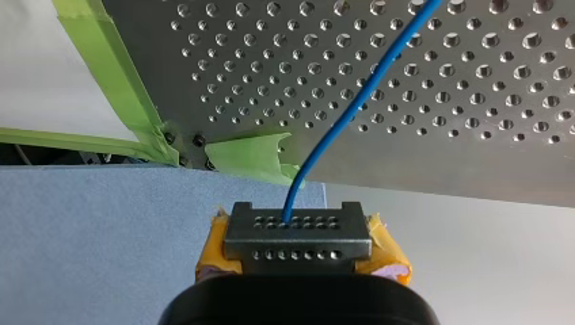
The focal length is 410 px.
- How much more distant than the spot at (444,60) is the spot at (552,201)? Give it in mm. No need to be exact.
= 65
